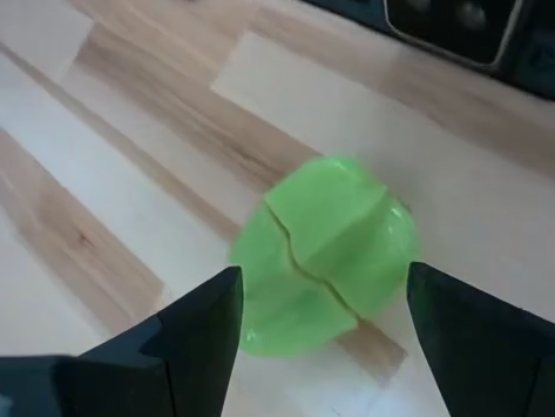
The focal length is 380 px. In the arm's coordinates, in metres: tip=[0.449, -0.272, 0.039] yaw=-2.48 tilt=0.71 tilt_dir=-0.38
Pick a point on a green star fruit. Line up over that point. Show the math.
Green star fruit: at (322, 255)
Where the gripper would land: (323, 282)
Offset right in the image ≈ 0.001 m
Offset up in the image ≈ 0.007 m
Image right, in the arm's axes = (cos(yaw), sin(yaw)) = (cos(-2.48), sin(-2.48)) = (-0.789, -0.614)
Image up, in the arm's axes = (-sin(yaw), cos(yaw)) = (0.614, -0.789)
Move = offset right * image right + offset up * image up = 0.001 * (-0.789, -0.614) + 0.007 * (0.614, -0.789) = (0.004, -0.006) m
Target = tip + move = (0.449, -0.272) + (0.004, -0.006) = (0.453, -0.278) m
Distance to move = sqrt(0.004^2 + (-0.006)^2) = 0.007 m
Lined up before moving (within 0.02 m)? 0.007 < 0.02, so yes
